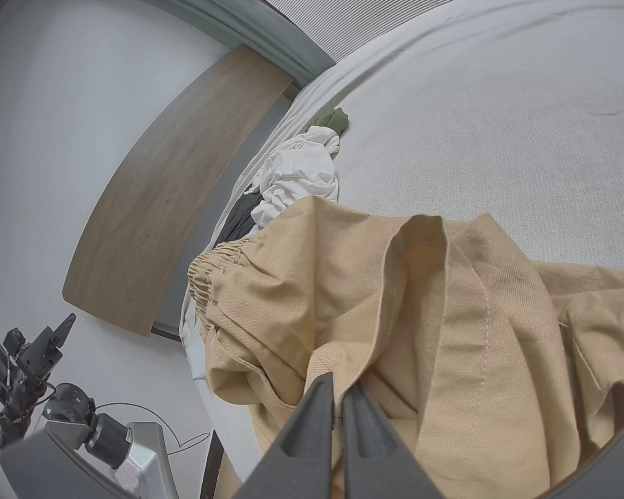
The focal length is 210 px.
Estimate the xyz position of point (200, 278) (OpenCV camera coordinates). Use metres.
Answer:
(-0.076, 0.019, 0.135)

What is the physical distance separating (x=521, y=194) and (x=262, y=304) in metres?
0.187

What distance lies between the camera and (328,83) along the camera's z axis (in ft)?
2.305

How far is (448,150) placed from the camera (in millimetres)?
170

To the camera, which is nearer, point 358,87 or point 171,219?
point 358,87

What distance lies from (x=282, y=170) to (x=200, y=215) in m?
0.686

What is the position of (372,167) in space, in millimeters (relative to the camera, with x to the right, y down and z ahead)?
(74, -105, 251)

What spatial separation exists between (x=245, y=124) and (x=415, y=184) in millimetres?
1027

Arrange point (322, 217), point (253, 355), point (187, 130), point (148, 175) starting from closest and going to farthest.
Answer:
point (253, 355) < point (322, 217) < point (148, 175) < point (187, 130)

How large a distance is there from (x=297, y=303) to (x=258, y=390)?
0.063 meters

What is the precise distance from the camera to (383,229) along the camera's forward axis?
0.160 m

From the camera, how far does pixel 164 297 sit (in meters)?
0.769

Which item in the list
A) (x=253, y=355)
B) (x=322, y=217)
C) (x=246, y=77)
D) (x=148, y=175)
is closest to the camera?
(x=253, y=355)

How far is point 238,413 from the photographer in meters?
0.232

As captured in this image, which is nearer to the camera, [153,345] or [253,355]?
[253,355]

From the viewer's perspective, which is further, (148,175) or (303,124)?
(148,175)

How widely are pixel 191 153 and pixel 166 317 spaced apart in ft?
2.255

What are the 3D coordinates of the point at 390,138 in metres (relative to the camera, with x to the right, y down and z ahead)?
(0.100, -0.146, 0.247)

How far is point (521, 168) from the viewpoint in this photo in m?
0.108

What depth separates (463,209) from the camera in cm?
13.8

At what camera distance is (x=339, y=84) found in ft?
1.880

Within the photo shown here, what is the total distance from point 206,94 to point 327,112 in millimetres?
857

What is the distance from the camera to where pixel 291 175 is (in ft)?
0.992
